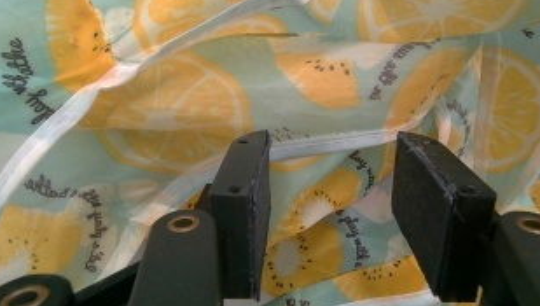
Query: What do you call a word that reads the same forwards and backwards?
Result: A palindrome
Query: I'd like the distance from the camera to the surface at (x=214, y=240). Give it in millimeters. Leave out the unit.
Result: 70
Query: Check whether the distance from the camera to the cloth at (x=187, y=97) is below 60mm. (Y/N)
Result: N
Query: I need the actual distance from the surface at (x=56, y=102) to the cloth at (x=187, y=97), not the on-screen one. Give it in millimeters. Leave out the unit.
Result: 41
Query: From the camera, how far is the surface at (x=56, y=102) (millimeters)? Leave out the unit.
Result: 106
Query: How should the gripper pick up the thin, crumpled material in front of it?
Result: Gently pinch a raised fold.
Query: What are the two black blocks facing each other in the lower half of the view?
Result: They are the jaws of the gripper.
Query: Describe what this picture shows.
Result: A black two-jawed gripper is held over a crumpled, thin sheet of pale blue-green material with white edging, printed with yellow fruit slices and dark lettering.
